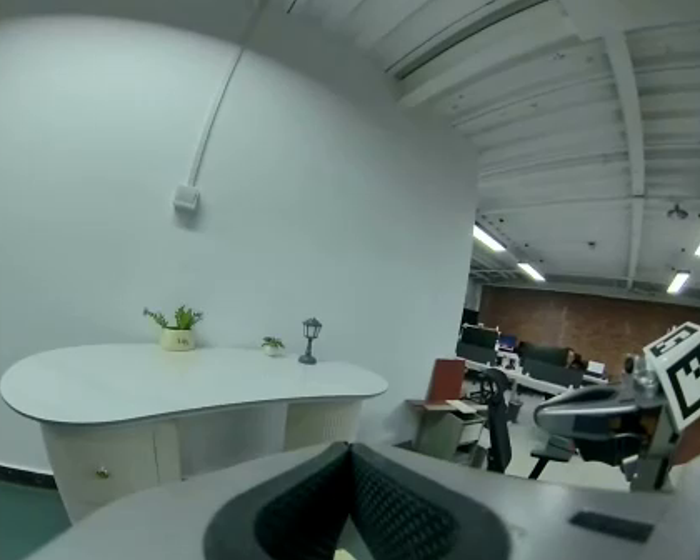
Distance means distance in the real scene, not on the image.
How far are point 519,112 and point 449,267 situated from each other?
1.47m

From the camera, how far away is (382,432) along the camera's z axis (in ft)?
5.39

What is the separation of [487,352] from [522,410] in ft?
5.46

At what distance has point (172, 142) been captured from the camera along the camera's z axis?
3.032 feet

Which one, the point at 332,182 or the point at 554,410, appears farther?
the point at 332,182

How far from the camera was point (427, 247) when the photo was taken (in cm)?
187.8

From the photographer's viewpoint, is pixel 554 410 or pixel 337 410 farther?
pixel 337 410

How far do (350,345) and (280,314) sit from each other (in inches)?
19.16

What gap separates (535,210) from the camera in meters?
3.13

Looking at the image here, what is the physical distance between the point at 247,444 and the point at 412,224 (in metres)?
1.73

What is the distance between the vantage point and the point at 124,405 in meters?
0.39

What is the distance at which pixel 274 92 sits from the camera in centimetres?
118.7

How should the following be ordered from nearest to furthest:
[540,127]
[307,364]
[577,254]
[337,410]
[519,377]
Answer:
1. [337,410]
2. [307,364]
3. [540,127]
4. [519,377]
5. [577,254]

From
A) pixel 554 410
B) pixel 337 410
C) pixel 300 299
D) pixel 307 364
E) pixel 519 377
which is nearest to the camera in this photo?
pixel 554 410

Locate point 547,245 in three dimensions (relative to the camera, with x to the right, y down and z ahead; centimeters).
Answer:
(370.5, -75.4, 408.5)

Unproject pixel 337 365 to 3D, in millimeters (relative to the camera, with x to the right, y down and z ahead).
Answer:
(-59, 398, 1118)

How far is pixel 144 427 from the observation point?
0.43 m

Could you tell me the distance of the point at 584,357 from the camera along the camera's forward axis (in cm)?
433.6

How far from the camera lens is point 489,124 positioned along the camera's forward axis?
1985 millimetres

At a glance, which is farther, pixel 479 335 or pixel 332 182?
pixel 479 335

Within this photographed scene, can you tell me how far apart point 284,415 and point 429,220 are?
5.488 feet

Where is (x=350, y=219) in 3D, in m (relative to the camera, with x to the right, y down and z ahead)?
(0.005, -0.356, 1.468)

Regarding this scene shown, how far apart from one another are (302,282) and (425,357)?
121.5 cm
